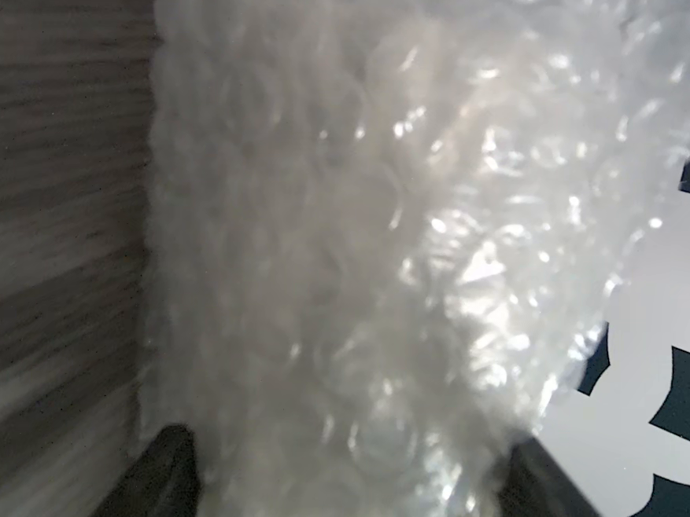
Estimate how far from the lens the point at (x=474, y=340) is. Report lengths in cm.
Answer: around 8.6 centimetres
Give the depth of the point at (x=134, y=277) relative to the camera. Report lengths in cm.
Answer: around 10.0 centimetres
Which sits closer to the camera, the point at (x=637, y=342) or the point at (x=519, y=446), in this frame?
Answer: the point at (x=519, y=446)
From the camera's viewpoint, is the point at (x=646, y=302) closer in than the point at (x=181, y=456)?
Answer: no
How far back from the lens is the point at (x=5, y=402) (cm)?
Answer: around 8.5 centimetres
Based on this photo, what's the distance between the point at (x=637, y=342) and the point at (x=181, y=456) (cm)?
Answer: around 67.1 centimetres
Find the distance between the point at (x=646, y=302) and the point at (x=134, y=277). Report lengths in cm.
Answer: around 65.5 centimetres
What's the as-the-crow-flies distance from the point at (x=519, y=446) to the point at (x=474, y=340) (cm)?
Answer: around 2.0 centimetres
